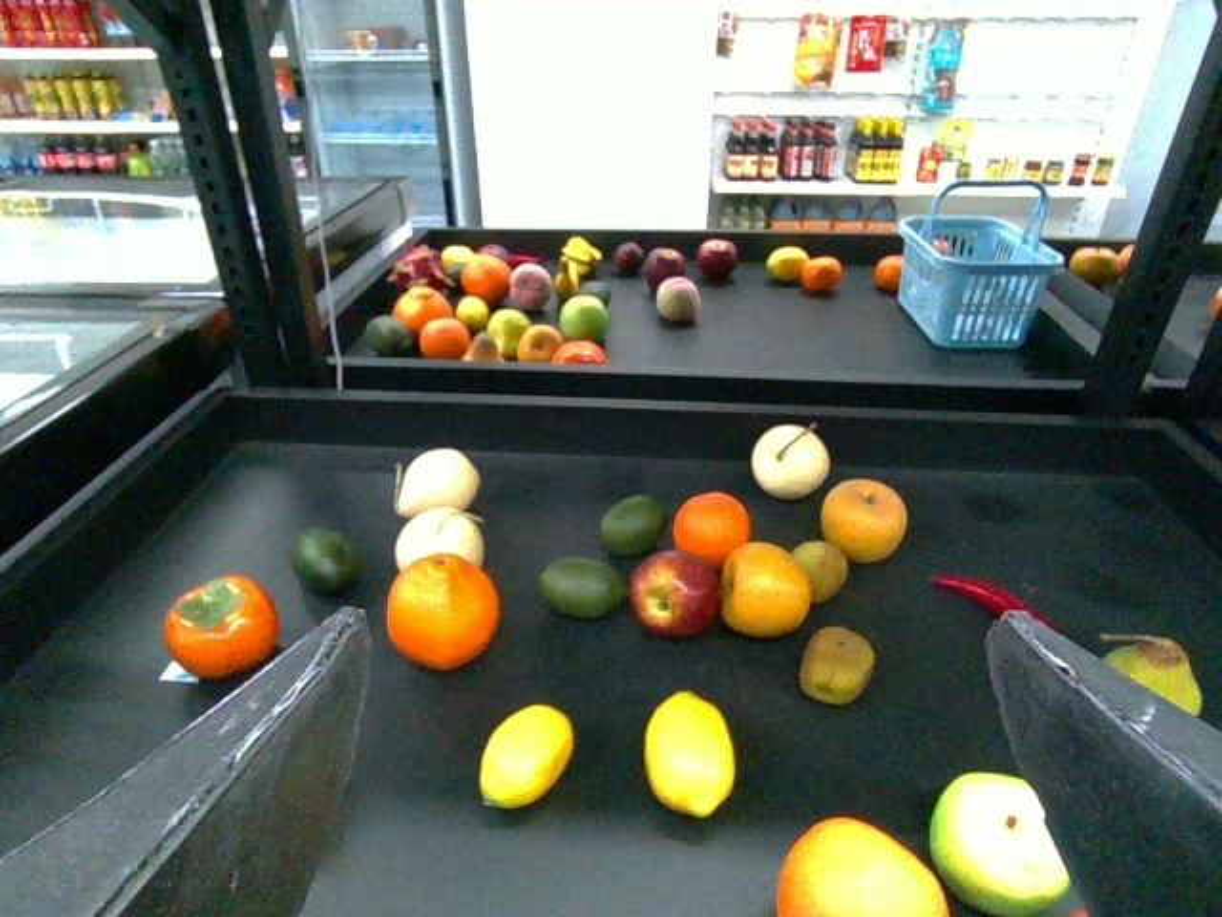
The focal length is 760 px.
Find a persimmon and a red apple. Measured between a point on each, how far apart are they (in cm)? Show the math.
Persimmon: pixel (220, 623), depth ~ 62.6 cm
Red apple: pixel (671, 591), depth ~ 66.8 cm
Difference in the image plane ~ 37.7 cm
Depth difference = 66.8 - 62.6 = 4.2 cm
Distance = sqrt(difference in the image plane**2 + depth difference**2) = sqrt(37.7**2 + 4.2**2) = 37.9 cm
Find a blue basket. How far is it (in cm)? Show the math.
Pixel: (978, 276)
Edges: (904, 265), (1064, 265)
Apparent size = 1064 - 904 = 160 px
True size ~ 27.1 cm
Depth = focal length * true size / apparent size = 760 * 27.1 / 160 = 128.7 cm
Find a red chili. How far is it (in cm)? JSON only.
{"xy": [986, 595], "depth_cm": 72.6}
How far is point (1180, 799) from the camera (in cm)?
7.0
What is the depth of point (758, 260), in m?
1.718
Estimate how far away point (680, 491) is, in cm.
90.6
